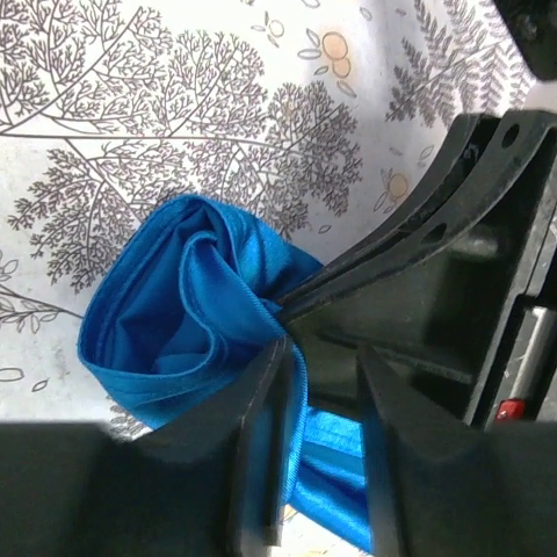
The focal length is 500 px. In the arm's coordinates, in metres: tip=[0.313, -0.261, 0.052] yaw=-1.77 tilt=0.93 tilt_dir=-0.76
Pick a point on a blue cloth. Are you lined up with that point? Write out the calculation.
Blue cloth: at (180, 324)
Spot straight below the gripper: (321, 346)
Error right in the picture ≈ -0.033 m
Error up in the picture ≈ 0.006 m
Picture right, in the arm's axes = (cos(yaw), sin(yaw)) = (cos(-1.77), sin(-1.77)) = (-0.198, -0.980)
Picture up, in the arm's axes = (-sin(yaw), cos(yaw)) = (0.980, -0.198)
Move = error right * picture right + error up * picture up = -0.033 * (-0.198, -0.980) + 0.006 * (0.980, -0.198) = (0.012, 0.031) m
Goal = tip + move = (0.313, -0.261) + (0.012, 0.031) = (0.325, -0.230) m
Distance to move = sqrt(0.012^2 + 0.031^2) = 0.033 m
Lined up (within 0.02 m)? 0.033 >= 0.02, so no
